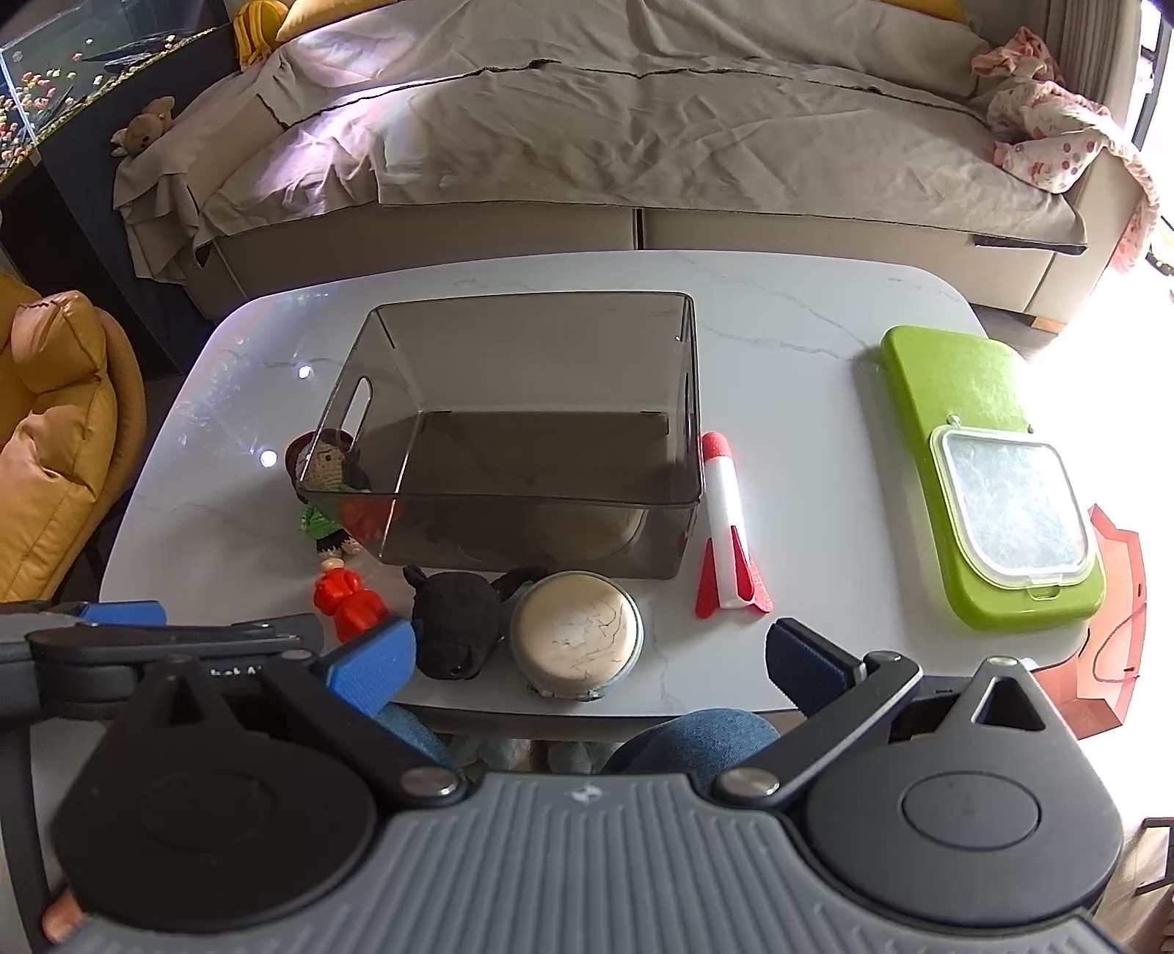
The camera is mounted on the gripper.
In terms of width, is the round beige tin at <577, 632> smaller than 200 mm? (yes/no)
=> yes
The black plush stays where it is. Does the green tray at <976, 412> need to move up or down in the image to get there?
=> down
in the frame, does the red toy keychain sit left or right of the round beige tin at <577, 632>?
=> left
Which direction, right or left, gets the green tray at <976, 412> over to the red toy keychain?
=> left
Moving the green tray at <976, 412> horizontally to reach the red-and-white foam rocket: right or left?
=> left
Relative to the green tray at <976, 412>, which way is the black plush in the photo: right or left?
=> left
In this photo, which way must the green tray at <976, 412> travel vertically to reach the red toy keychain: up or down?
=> down
